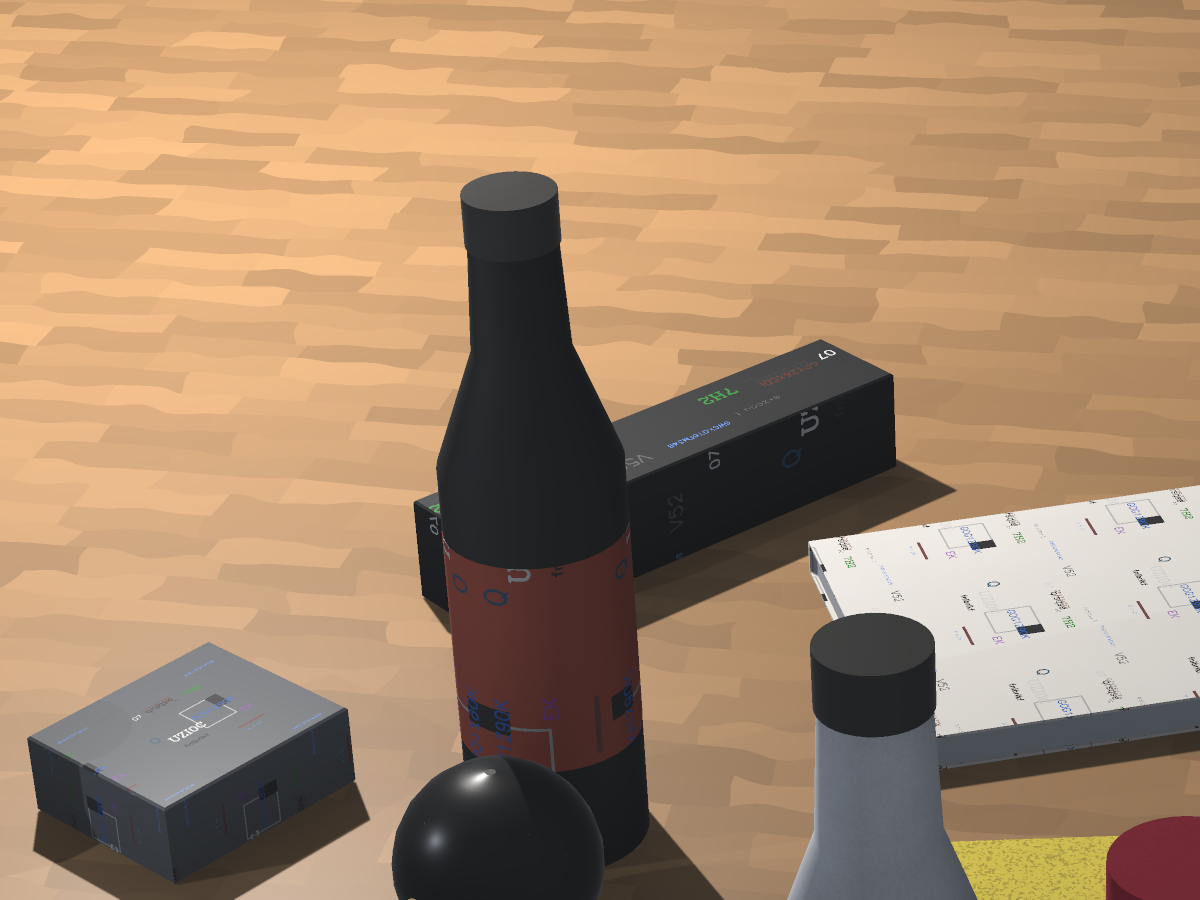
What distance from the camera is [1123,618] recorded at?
1359 mm

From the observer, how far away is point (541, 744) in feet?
4.064

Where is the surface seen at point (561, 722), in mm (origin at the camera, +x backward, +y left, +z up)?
(-1235, 12, -87)

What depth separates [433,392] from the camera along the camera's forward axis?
1.582 metres

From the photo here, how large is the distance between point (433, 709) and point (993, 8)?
0.691m

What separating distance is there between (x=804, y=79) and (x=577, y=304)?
261 mm

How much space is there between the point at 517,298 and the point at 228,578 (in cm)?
30.9

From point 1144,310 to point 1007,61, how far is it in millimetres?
284

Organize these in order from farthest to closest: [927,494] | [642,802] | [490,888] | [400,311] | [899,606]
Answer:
[400,311], [927,494], [899,606], [642,802], [490,888]

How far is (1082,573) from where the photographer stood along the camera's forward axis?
1.389 metres

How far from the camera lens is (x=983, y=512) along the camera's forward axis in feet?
4.797

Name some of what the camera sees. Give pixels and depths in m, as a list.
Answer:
- box (191, 760): 1.283 m

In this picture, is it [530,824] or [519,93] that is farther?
[519,93]

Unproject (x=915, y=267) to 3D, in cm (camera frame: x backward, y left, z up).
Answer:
(-165.9, -13.5, 7.8)

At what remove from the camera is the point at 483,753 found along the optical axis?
1.251 metres

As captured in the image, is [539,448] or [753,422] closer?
[539,448]

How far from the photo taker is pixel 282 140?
6.000 feet

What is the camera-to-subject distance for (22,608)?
56.81 inches
